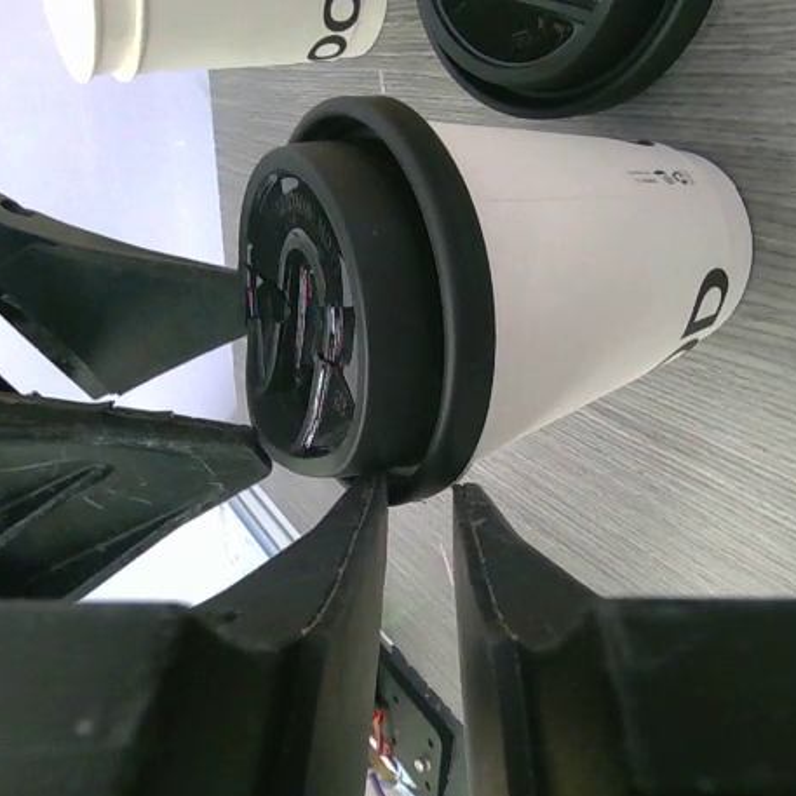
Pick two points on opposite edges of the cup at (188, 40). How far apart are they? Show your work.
Actual size ~ 13.3 cm
Endpoints: (56, 40), (375, 40)
Size in pixels = 375 - 56 = 319 px
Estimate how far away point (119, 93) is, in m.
0.524
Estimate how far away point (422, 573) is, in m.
0.395
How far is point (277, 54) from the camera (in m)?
0.295
